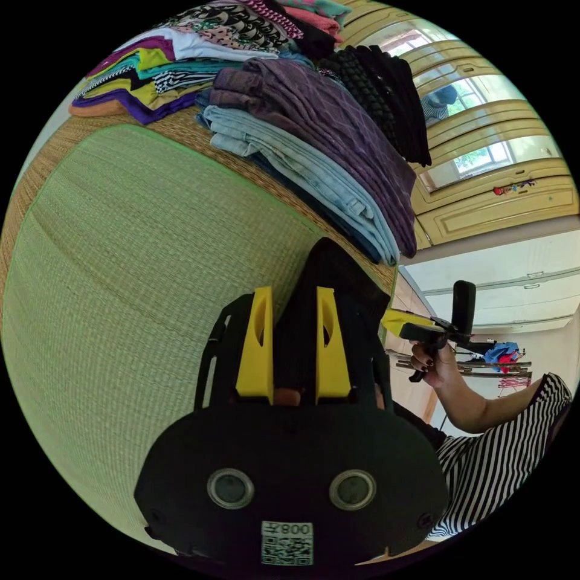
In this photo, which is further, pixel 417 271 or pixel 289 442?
pixel 417 271

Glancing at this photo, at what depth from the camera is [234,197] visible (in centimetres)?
21.9

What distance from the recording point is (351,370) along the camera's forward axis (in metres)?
0.070

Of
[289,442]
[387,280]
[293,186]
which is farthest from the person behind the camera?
[387,280]

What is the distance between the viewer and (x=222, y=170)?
0.209 meters

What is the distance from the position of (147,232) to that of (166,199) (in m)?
0.054

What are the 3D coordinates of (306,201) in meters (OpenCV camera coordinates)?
(0.026, -0.167, 0.275)

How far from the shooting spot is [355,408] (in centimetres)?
5.0

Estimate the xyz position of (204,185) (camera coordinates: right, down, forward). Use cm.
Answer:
(-12.6, -16.0, 19.7)

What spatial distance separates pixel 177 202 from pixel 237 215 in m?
0.088

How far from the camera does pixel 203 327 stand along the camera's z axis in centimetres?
19.0

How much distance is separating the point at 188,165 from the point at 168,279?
17.7cm

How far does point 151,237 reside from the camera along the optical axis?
163 millimetres

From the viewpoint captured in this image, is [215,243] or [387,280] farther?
[387,280]

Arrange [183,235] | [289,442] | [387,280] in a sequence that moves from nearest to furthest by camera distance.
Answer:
[289,442]
[183,235]
[387,280]

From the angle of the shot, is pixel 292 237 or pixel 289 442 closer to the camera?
pixel 289 442

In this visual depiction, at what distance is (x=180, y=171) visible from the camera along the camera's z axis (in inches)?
7.04

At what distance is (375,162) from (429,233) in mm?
1367

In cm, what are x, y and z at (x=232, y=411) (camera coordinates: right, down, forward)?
(-2.1, 4.0, 5.0)

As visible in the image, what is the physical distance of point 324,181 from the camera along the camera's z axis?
0.223 meters

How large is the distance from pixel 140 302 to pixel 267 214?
214mm

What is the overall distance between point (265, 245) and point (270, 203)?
0.075 m
